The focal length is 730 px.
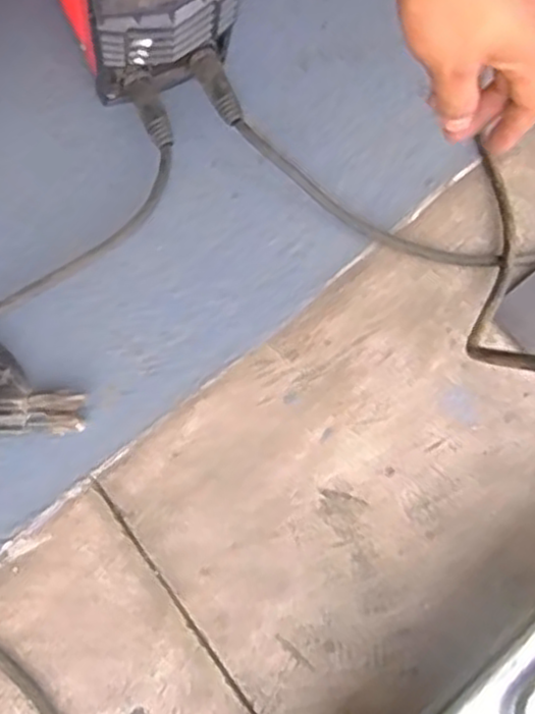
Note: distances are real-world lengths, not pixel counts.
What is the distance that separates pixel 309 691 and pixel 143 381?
0.241 metres

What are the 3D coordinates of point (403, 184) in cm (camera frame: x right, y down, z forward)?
(11.5, -15.2, 64.6)

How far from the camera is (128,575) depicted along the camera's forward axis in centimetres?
53.6

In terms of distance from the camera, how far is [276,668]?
0.536 m

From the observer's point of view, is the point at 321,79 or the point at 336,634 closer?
the point at 336,634

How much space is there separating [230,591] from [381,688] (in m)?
0.116

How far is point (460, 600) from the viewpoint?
559mm

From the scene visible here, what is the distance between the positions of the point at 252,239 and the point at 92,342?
160 mm

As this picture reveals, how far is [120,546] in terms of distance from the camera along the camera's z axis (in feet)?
1.772

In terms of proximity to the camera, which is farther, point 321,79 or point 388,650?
point 321,79

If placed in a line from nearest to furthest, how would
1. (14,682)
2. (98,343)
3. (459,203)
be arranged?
(14,682) < (98,343) < (459,203)

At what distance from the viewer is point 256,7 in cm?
68.2

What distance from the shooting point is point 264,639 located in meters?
0.539

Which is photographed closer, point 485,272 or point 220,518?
point 220,518

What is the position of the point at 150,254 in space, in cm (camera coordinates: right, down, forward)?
(-9.9, -8.7, 60.1)

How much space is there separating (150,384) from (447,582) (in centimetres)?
25.4

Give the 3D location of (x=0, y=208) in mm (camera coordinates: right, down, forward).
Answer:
(-227, -127, 588)

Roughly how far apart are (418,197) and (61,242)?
1.015ft

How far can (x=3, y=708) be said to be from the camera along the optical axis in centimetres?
50.3

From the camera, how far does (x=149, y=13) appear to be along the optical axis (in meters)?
0.527

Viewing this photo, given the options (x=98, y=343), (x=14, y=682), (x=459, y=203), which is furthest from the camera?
(x=459, y=203)

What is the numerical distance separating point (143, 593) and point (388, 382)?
243 millimetres

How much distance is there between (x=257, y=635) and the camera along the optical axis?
53.9cm
